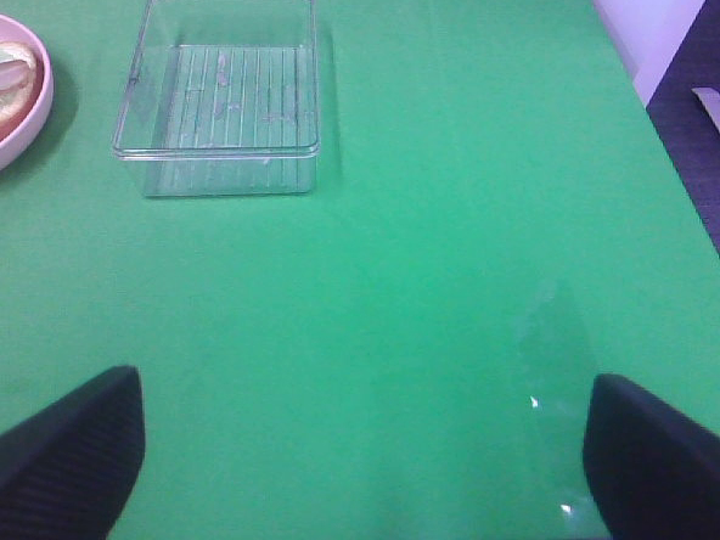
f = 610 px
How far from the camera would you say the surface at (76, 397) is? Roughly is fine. Close to 10 cm.
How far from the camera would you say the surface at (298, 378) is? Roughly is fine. Close to 35 cm.
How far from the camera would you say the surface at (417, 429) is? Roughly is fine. Close to 34 cm.
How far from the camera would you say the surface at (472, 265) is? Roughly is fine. Close to 40 cm.
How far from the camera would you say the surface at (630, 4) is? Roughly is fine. Close to 55 cm.
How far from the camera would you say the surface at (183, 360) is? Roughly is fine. Close to 36 cm.
